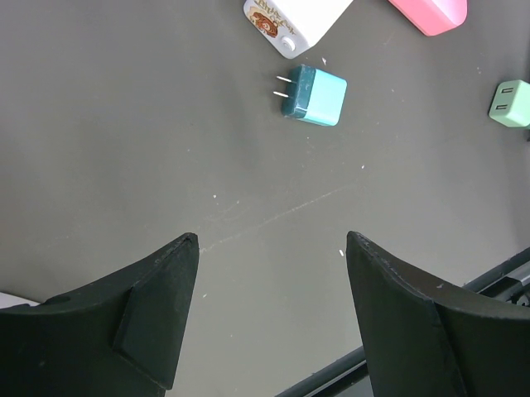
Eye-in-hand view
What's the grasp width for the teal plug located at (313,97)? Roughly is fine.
Around 5 centimetres across.

